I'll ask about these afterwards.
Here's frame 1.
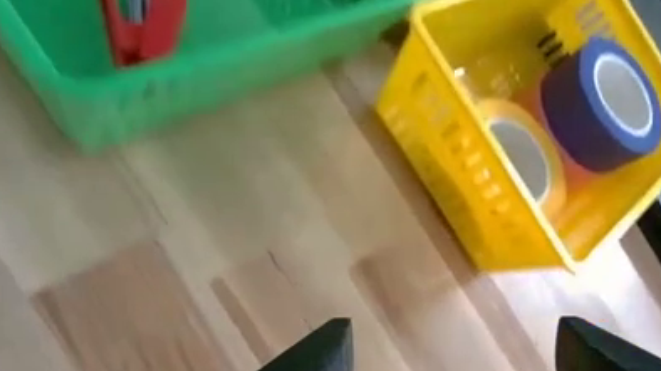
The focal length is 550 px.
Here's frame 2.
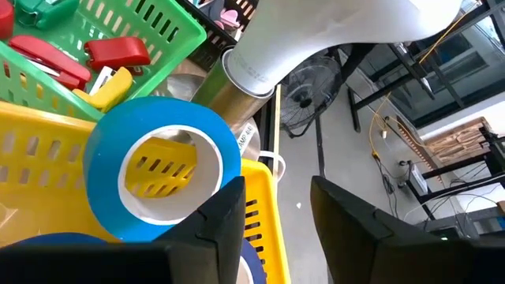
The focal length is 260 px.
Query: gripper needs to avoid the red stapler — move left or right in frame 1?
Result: right
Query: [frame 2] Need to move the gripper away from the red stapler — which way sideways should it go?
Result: right
